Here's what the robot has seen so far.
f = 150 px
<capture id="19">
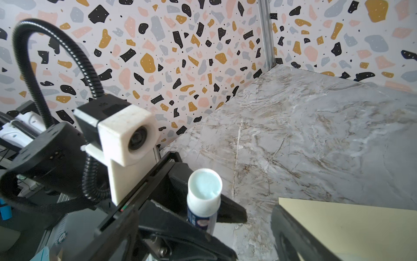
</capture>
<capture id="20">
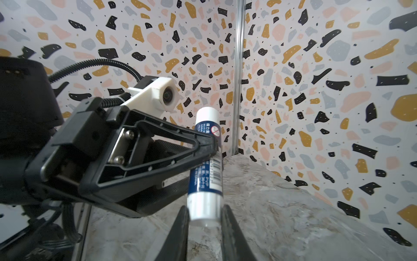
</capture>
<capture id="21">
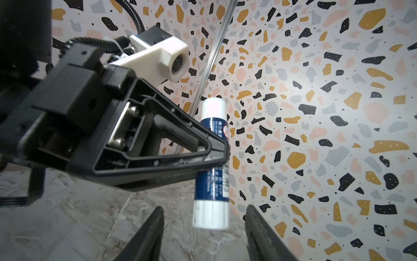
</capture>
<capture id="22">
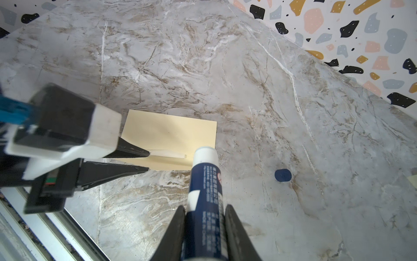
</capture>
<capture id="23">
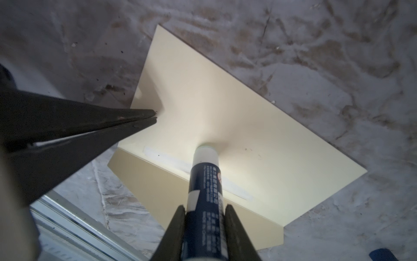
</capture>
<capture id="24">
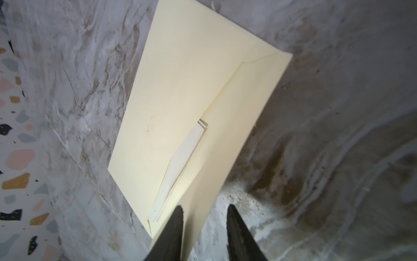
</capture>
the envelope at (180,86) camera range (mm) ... 123
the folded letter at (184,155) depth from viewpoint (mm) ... 130
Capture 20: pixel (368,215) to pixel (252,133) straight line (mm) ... 478
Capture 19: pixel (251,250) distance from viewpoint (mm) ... 315
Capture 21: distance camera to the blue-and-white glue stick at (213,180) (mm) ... 96
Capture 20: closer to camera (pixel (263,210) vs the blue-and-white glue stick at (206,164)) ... blue-and-white glue stick at (206,164)
